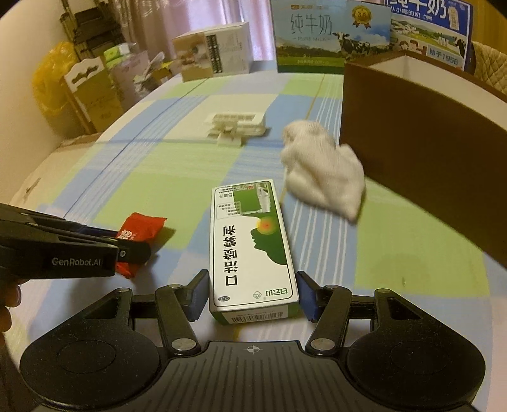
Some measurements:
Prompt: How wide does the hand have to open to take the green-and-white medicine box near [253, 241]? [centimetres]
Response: 4.9

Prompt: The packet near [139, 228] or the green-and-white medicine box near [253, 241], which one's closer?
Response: green-and-white medicine box

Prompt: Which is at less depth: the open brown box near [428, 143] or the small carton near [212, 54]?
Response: open brown box

